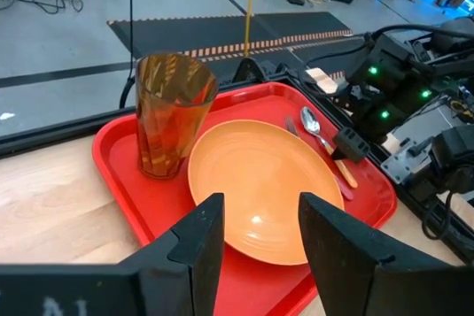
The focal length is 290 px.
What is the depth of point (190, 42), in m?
2.112
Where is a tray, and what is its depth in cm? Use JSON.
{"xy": [265, 289], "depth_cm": 35.7}
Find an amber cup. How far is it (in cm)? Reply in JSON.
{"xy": [176, 81], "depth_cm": 34.8}
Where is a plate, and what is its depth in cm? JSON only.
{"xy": [253, 164], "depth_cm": 47.3}
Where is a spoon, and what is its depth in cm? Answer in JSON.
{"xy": [308, 118], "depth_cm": 59.5}
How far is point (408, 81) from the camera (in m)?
0.382
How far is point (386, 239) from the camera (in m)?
0.069
